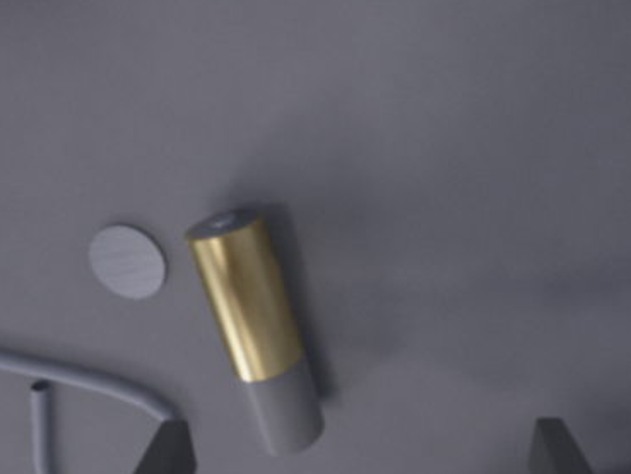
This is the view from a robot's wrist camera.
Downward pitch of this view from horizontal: 63°
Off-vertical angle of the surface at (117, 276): 90°
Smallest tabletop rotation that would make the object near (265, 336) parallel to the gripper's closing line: 78°
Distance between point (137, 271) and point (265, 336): 4.8 cm
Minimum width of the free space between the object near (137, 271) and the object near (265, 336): 1.8 cm
